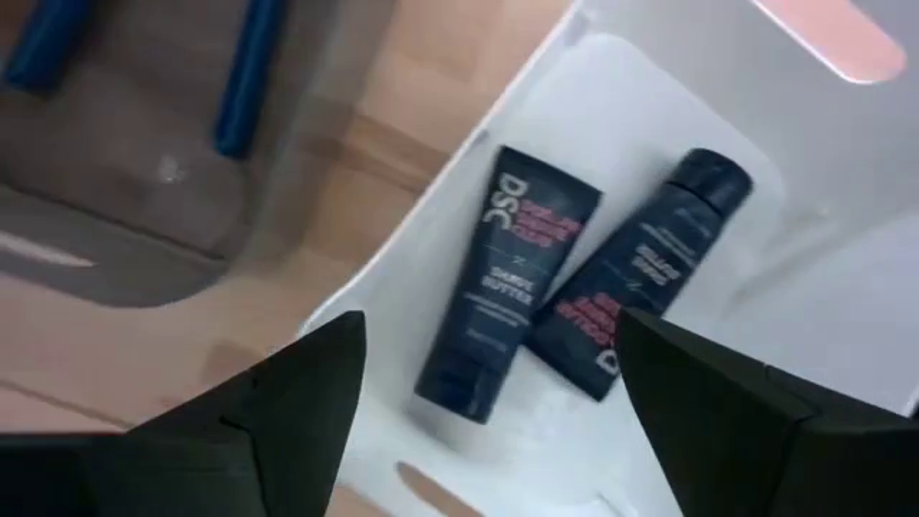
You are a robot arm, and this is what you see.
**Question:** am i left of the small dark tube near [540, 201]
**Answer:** Yes

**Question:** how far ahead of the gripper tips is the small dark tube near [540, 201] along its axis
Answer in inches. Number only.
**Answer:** 3

